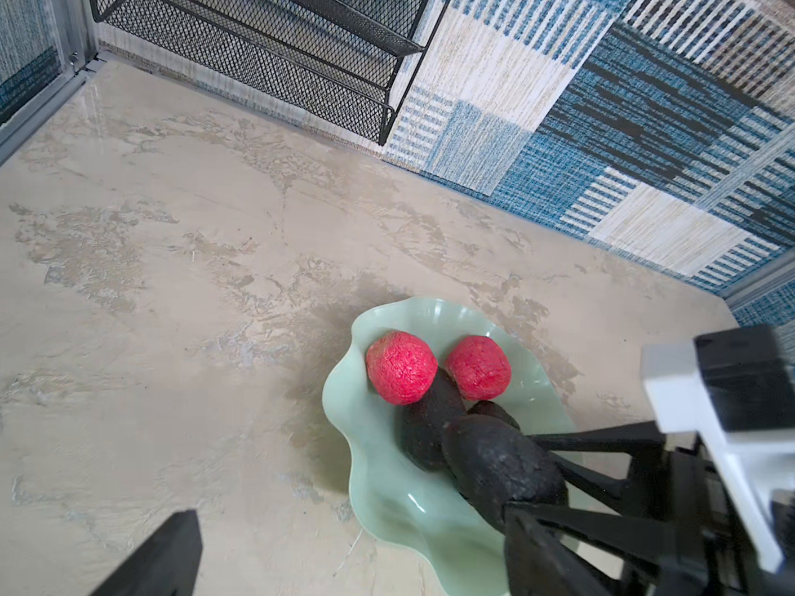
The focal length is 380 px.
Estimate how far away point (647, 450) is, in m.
0.227
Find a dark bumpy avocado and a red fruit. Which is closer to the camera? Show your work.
Dark bumpy avocado: at (500, 465), depth ≈ 23.9 cm
Red fruit: at (402, 364), depth ≈ 30.0 cm
Depths: 23.9 < 30.0
Answer: dark bumpy avocado
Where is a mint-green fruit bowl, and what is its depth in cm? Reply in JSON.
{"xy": [409, 507], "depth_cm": 30.6}
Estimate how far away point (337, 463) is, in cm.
31.0
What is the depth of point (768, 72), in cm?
49.9
